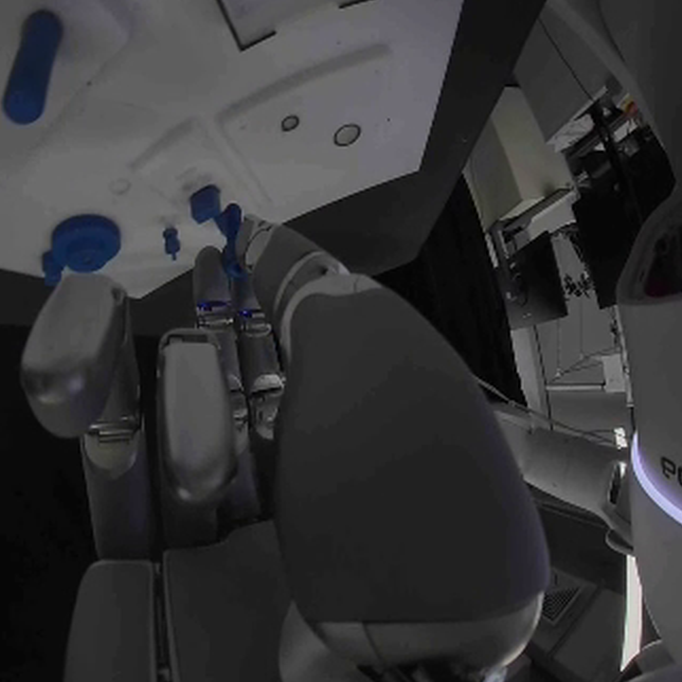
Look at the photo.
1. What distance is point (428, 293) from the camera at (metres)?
1.381 metres
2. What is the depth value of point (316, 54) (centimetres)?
12.9 centimetres
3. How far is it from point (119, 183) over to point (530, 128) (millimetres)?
1730 millimetres
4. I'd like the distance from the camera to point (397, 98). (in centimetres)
18.4 centimetres
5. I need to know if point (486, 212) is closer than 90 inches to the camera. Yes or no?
yes
